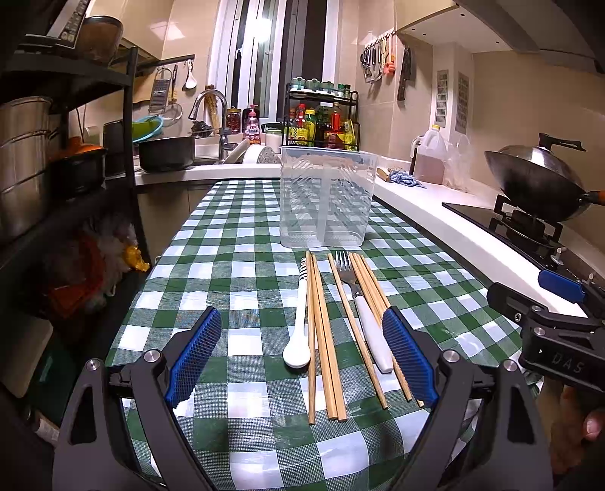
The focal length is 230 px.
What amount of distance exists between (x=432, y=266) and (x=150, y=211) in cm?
89.7

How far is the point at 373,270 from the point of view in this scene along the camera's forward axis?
31.9cm

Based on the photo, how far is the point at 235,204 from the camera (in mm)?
540

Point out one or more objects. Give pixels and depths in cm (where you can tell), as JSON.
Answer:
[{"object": "dark shelf rack", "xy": [130, 119], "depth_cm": 53.8}, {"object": "white spoon", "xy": [300, 321], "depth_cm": 21.9}, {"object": "clear plastic utensil holder", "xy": [327, 200]}, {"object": "green checked tablecloth", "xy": [242, 272], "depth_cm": 29.2}, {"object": "white handle", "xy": [365, 314], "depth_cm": 22.5}]

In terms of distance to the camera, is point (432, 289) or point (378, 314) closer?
point (378, 314)

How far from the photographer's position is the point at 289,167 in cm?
31.2

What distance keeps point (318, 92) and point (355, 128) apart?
10.97 inches

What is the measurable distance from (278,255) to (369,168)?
0.19m

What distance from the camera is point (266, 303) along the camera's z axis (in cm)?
24.4

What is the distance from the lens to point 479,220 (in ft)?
1.32

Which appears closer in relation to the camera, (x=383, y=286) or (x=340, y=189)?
(x=383, y=286)

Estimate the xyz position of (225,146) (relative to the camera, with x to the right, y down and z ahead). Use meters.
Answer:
(-0.394, -0.502, 1.053)

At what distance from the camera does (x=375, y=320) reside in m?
0.22

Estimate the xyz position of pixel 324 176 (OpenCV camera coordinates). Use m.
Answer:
(0.030, -0.100, 0.325)

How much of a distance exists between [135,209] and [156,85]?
848 mm

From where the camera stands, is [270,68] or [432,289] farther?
[270,68]

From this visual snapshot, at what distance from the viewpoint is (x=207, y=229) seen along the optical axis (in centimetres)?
40.1

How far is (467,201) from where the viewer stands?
0.61 meters
